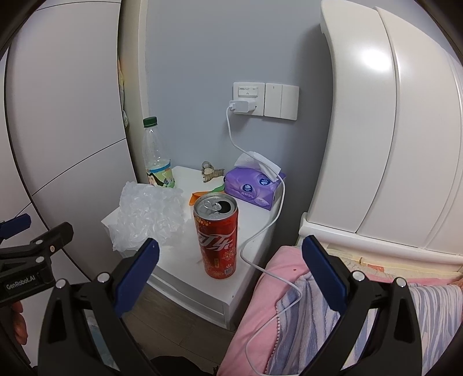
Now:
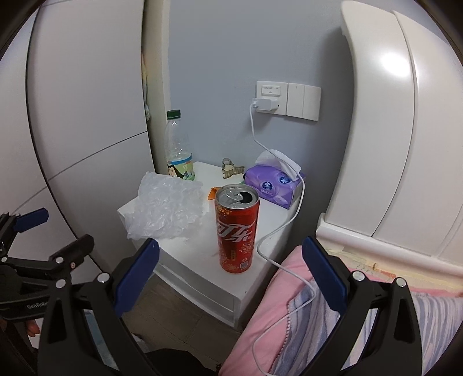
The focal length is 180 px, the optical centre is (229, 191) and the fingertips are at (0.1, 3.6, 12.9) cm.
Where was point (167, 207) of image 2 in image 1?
[149, 217]
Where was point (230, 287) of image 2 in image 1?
[217, 292]
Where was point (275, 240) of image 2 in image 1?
[258, 243]
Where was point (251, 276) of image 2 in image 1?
[236, 281]
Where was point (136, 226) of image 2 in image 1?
[120, 239]
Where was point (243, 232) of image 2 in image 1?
[224, 241]
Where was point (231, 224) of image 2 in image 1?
[211, 235]
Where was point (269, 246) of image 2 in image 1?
[253, 249]
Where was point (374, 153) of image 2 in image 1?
[354, 151]
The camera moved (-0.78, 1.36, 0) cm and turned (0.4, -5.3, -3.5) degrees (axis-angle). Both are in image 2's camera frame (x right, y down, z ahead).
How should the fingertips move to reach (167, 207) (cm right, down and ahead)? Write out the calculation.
In image 1: (149, 217)
Lens distortion: small
Without the rotation = (149, 217) rotated by (-0.4, 5.3, 3.5) degrees = (167, 213)
Parallax in y = 213 − 207 = 6 px, too small to triangulate
Depth ≈ 32.9 cm
Right of the camera ≈ -12.0 cm
Down from the camera ≈ 3.0 cm
Offset = (right, down, depth) − fingertips = (-12.0, 3.0, 32.9) − (0.1, 3.6, 12.9) = (-12.1, -0.6, 20.0) cm
Between the fingers? no
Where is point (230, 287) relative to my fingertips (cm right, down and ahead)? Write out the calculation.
In image 1: (217, 292)
Lens distortion: too large to triangulate
Depth ≈ 26.3 cm
Right of the camera ≈ 0.1 cm
Down from the camera ≈ 15.6 cm
Offset = (right, down, depth) − fingertips = (0.1, 15.6, 26.3) − (0.1, 3.6, 12.9) = (0.0, 12.0, 13.4) cm
Between the fingers? no
